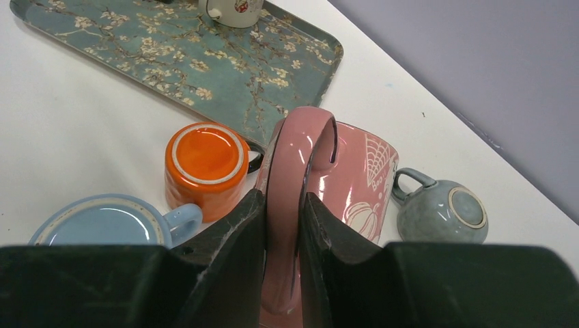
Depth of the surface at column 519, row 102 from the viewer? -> 51.0 cm.
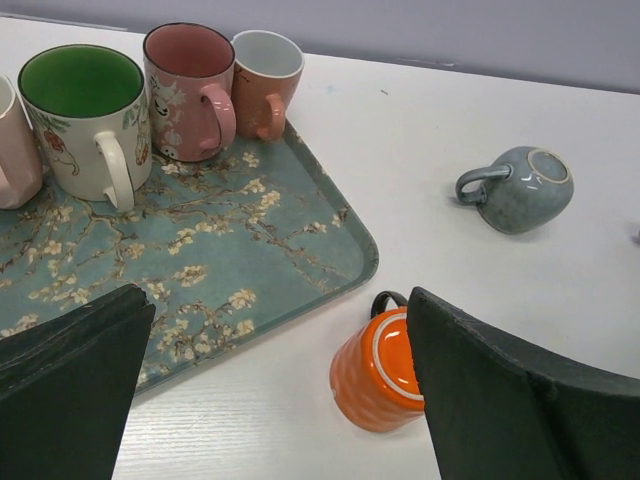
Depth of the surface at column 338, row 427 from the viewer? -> 38.0 cm.
